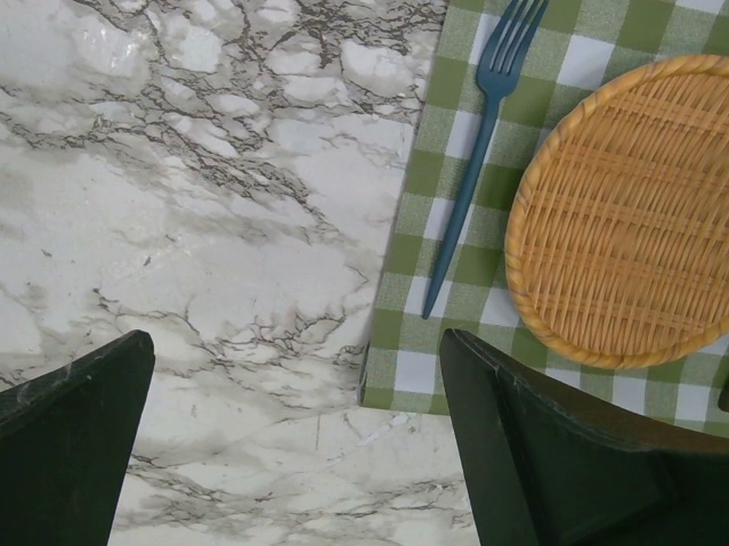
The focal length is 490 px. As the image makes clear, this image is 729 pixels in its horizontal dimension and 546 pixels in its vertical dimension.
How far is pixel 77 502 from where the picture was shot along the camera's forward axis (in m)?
0.095

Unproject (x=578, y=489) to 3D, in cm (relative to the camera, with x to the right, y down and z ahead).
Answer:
(3.2, 3.3, 7.6)

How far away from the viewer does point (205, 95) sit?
0.815ft

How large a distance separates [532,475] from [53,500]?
3.49 inches

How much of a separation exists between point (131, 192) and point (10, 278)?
89 mm

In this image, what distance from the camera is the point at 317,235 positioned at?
0.284 m

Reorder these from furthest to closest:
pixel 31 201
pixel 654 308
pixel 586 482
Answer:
pixel 654 308
pixel 31 201
pixel 586 482

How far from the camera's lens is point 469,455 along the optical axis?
0.415 ft

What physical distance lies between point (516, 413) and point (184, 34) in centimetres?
23.4

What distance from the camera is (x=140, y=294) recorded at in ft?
0.915

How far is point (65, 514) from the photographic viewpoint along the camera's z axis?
0.298ft

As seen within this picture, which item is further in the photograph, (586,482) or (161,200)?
(161,200)

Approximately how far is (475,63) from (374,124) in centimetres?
6.0

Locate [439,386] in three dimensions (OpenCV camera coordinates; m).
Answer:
(0.046, 0.070, 0.309)

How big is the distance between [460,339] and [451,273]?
0.551 ft

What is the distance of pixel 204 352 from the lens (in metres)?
0.298

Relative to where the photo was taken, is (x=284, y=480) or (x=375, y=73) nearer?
(x=375, y=73)

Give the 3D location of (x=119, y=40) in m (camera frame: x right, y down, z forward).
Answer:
(-0.121, -0.115, 0.233)

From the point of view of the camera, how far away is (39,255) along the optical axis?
0.262 metres

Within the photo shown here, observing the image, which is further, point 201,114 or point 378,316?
point 378,316

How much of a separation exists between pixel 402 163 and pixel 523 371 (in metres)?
0.186

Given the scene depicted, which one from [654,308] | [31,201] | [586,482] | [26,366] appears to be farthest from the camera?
[654,308]

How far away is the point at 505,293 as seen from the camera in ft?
1.026
